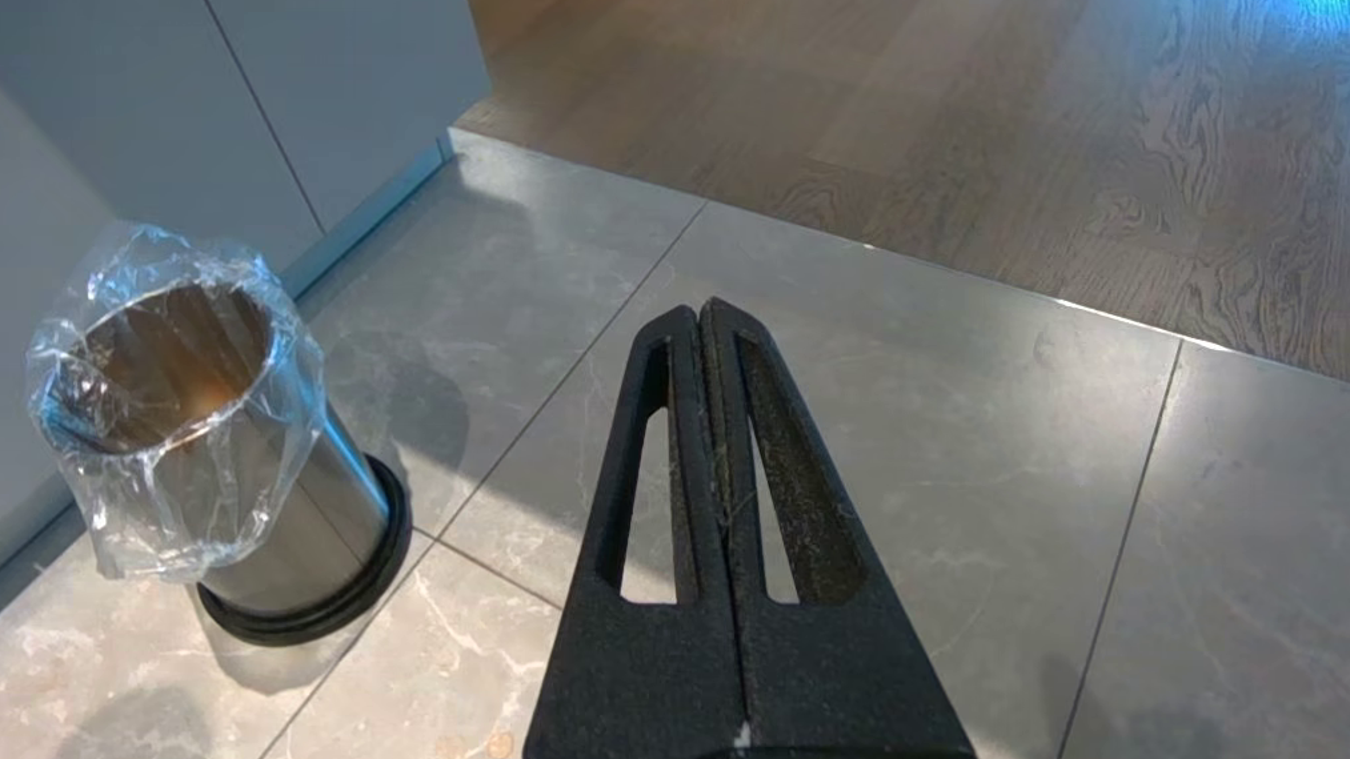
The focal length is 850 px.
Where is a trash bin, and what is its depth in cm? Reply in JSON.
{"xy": [239, 505], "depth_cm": 64.6}
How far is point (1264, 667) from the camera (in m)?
0.691
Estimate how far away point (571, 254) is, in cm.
110.1
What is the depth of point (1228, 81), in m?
1.173
